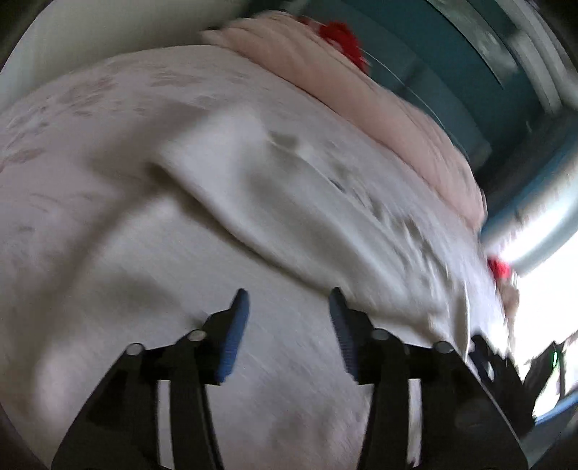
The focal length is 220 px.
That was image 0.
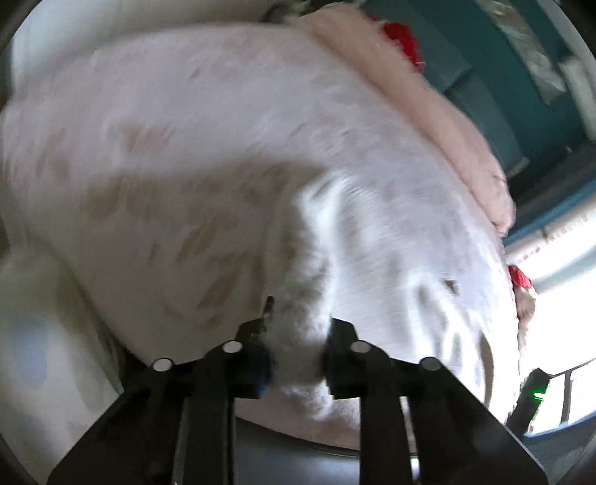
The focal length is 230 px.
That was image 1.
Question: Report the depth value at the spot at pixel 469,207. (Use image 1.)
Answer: approx. 84.1 cm

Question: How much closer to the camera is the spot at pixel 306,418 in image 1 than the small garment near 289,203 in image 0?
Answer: 8.6 cm

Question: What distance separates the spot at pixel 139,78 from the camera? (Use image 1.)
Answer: approx. 18.0 cm

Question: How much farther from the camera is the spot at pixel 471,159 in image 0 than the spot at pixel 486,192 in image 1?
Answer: 43.7 cm

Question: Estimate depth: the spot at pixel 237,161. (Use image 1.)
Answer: approx. 21.5 cm

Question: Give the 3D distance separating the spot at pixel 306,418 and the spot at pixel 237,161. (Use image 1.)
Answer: approx. 24.0 cm

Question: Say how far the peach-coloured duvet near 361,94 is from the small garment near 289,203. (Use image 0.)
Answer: approx. 66.8 cm

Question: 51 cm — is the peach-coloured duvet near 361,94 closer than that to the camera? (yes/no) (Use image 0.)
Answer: no

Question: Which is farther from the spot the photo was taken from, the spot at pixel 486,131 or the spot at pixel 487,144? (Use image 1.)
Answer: the spot at pixel 486,131

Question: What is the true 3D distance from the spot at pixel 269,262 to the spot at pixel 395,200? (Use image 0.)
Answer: approx. 37.6 cm

